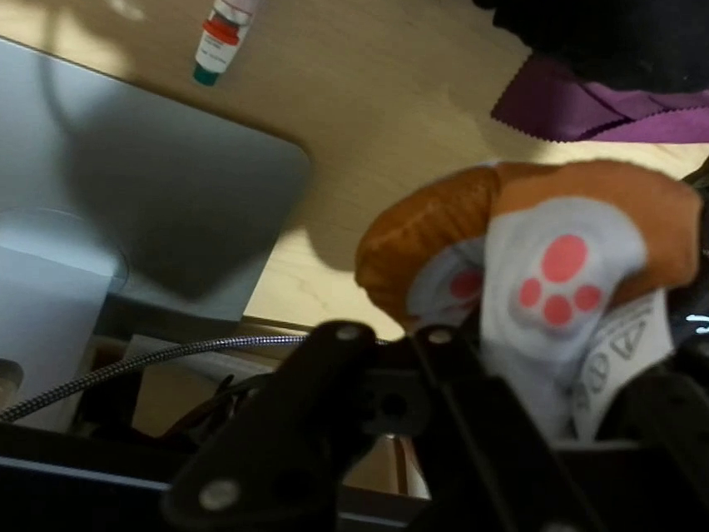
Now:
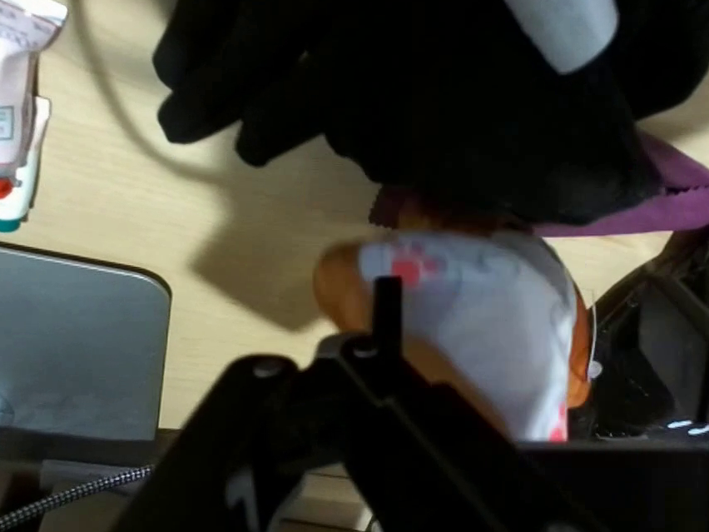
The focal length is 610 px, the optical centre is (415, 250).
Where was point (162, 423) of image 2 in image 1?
[251, 308]
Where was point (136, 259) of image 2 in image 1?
[290, 130]
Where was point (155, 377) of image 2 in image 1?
[266, 252]
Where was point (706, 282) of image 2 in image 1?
out of view
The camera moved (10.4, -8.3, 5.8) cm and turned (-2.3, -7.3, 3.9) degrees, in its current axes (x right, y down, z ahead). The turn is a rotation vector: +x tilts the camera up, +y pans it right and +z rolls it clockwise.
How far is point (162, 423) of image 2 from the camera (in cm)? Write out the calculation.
In image 1: (251, 308)
Lens distortion: small
Without the rotation = (251, 308) rotated by (2.3, 7.3, -3.9) degrees = (336, 290)
Disparity in x = 336 − 162 = 174 px
Pixels from centre = 336 − 415 = -79 px
Depth = (focal length × move right − pixels from centre × move ahead) ÷ disparity = (610 × 10.4 − (-79) × 5.8) ÷ 174 = (6344 − (-458.2)) ÷ 174 = 6802.2 ÷ 174 = 39.1 cm
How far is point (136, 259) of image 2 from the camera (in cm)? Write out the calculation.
In image 1: (290, 130)
Lens distortion: small
Without the rotation = (290, 130) rotated by (2.3, 7.3, -3.9) degrees = (360, 113)
Disparity in x = 360 − 136 = 224 px
Pixels from centre = 360 − 415 = -55 px
Depth = (focal length × move right − pixels from centre × move ahead) ÷ disparity = (610 × 10.4 − (-55) × 5.8) ÷ 224 = (6344 − (-319)) ÷ 224 = 6663 ÷ 224 = 29.7 cm
